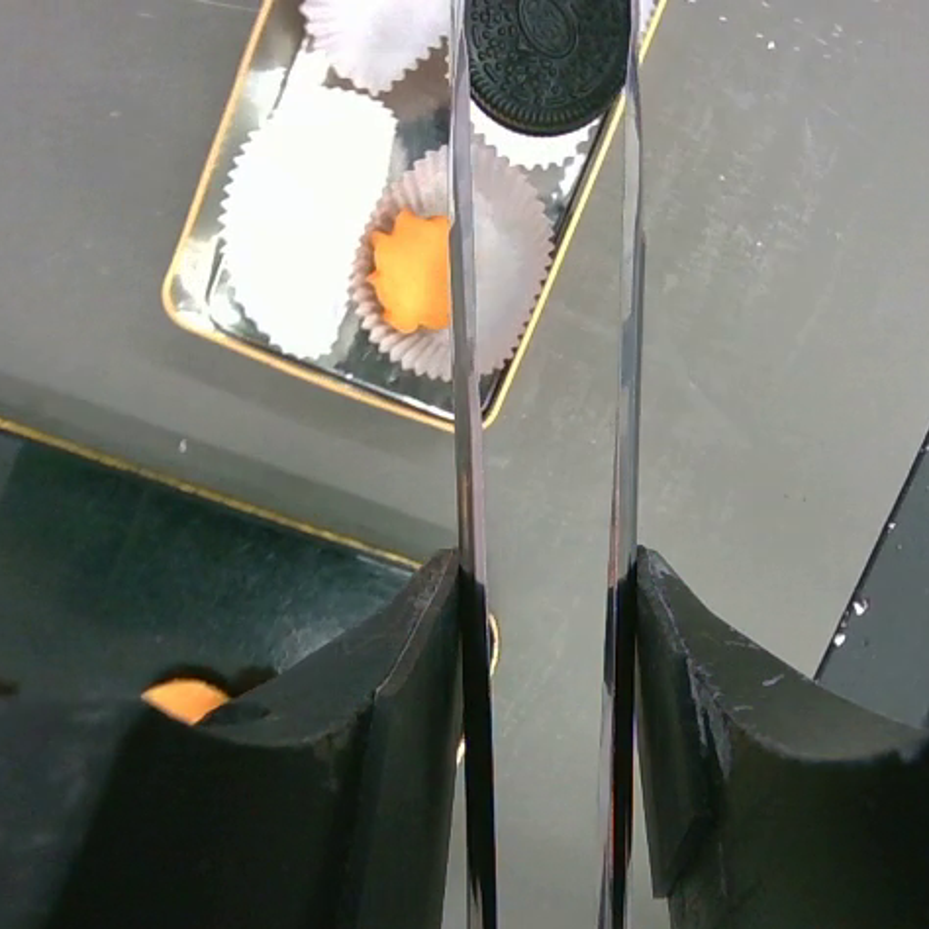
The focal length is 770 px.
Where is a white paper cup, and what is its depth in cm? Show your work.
Pixel: (304, 187)
Opposite edges: (260, 331), (335, 91)
Span in the image = sqrt((335 - 260)^2 + (331 - 91)^2) = 251 px
Physical span: about 8.7 cm
Distance from the camera = focal length * physical span / span in the image = 770 * 8.7 / 251 = 26.7 cm
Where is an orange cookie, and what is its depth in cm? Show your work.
Pixel: (408, 279)
Opposite edges: (406, 210), (409, 332)
Span in the image = sqrt((409 - 406)^2 + (332 - 210)^2) = 122 px
Physical span: about 4.2 cm
Distance from the camera = focal length * physical span / span in the image = 770 * 4.2 / 122 = 26.5 cm
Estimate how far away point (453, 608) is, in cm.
12.4
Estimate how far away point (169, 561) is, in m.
0.296
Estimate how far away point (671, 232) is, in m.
0.307
